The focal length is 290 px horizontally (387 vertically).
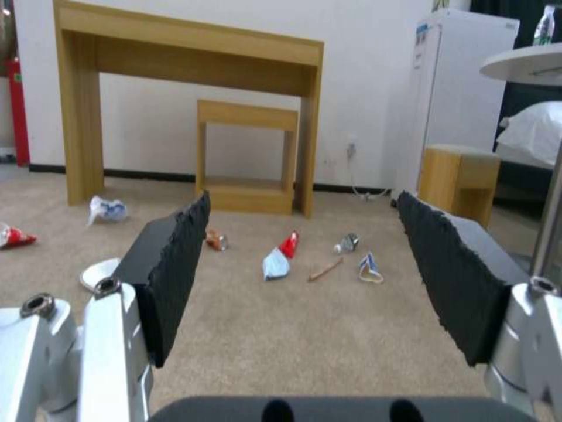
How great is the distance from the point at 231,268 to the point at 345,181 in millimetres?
1563

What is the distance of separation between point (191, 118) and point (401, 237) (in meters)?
1.60

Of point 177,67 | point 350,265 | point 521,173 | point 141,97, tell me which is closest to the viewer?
point 350,265

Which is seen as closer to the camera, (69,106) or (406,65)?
(69,106)

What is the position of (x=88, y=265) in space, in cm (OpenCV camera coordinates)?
(-70.7, 15.3, 102.5)

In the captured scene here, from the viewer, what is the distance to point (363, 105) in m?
2.34

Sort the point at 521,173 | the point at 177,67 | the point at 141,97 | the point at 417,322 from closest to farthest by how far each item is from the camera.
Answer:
1. the point at 417,322
2. the point at 177,67
3. the point at 141,97
4. the point at 521,173

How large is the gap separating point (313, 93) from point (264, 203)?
22.24 inches

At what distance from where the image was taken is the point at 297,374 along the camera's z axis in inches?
27.75

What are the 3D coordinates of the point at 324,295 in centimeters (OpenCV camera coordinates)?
(15.5, 23.2, 102.2)

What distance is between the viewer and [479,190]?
1.65m

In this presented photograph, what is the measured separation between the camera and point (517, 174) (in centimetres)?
244.2

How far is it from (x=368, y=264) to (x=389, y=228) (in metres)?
0.63

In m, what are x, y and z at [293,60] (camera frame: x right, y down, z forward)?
(0.066, -0.630, 1.579)

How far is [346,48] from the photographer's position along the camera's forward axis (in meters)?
2.24

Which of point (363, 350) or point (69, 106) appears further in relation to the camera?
point (69, 106)

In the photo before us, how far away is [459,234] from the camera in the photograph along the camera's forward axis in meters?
0.10

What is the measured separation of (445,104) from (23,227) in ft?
7.74

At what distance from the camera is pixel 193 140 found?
2.16 meters

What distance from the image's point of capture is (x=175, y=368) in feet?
2.23

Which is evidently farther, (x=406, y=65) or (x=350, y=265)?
(x=406, y=65)

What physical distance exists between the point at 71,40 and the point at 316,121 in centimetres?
132.6

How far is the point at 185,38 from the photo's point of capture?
147.0cm
